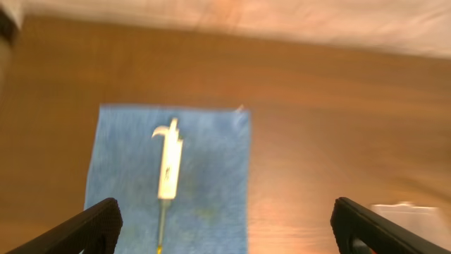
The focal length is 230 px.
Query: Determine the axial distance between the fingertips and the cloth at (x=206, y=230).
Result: Roughly 19.6 cm ahead of the tips.
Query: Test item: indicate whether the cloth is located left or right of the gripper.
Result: Should be left.
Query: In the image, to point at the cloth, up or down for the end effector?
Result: Down, in its own frame.
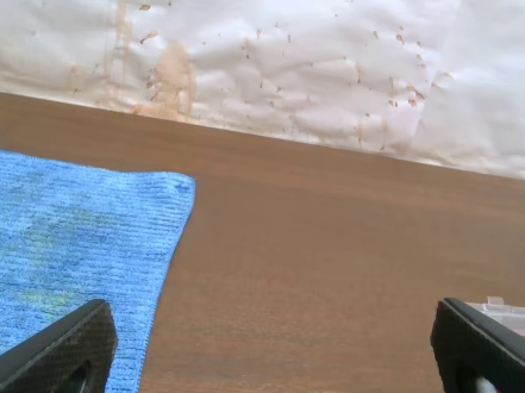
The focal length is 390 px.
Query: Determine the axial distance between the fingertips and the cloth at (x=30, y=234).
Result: Roughly 18.8 cm ahead of the tips.
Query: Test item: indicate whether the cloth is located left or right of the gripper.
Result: Should be left.
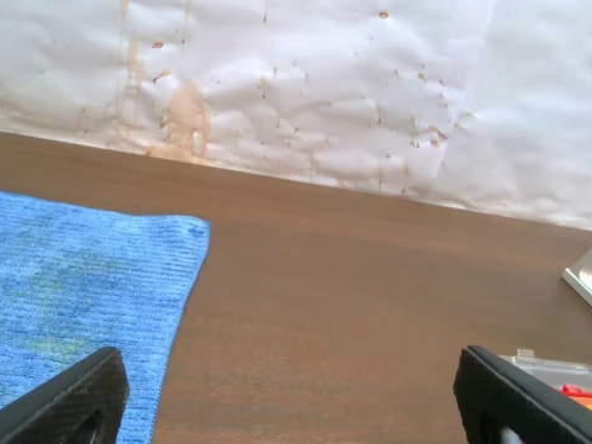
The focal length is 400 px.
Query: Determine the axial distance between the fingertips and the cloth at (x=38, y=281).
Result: Roughly 18.6 cm ahead of the tips.
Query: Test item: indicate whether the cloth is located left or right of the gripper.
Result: Should be left.
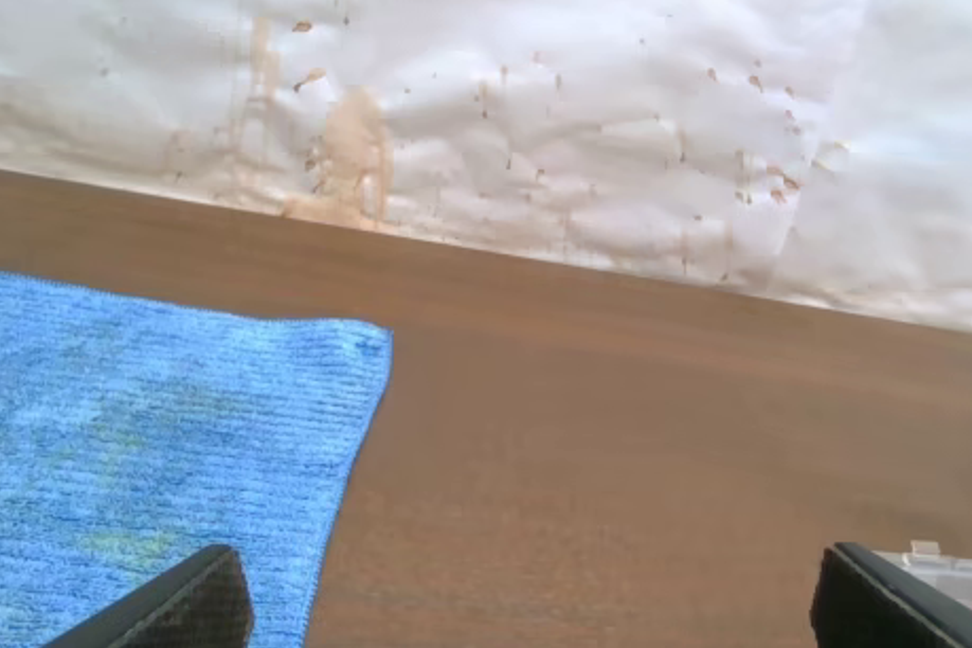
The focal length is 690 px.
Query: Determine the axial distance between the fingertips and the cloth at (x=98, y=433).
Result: Roughly 18.6 cm ahead of the tips.
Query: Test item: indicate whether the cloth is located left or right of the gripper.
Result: Should be left.
